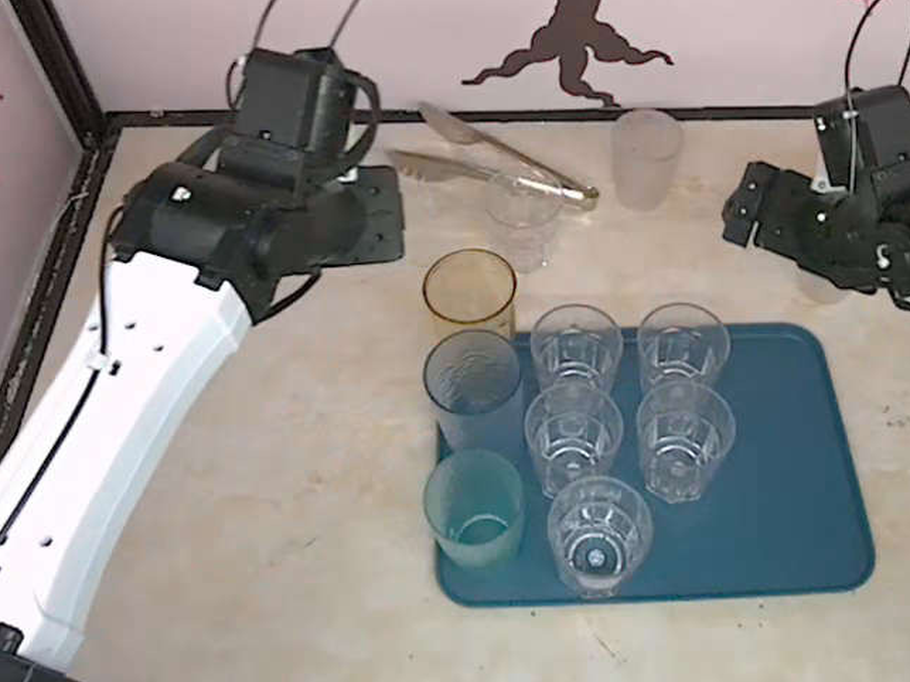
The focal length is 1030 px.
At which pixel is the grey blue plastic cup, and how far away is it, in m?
(471, 377), 0.920 m
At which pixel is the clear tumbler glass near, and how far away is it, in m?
(678, 428), 0.949 m
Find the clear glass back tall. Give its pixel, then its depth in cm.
(647, 143), 111.2 cm
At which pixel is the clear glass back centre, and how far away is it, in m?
(524, 218), 1.124 m
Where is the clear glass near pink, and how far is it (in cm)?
(573, 345), 97.8 cm
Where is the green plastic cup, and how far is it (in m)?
(473, 497), 0.866 m
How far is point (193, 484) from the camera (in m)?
0.943
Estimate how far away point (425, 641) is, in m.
0.860
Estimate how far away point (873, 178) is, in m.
0.665
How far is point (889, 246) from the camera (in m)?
0.633
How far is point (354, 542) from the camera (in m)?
0.907
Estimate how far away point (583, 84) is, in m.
1.244
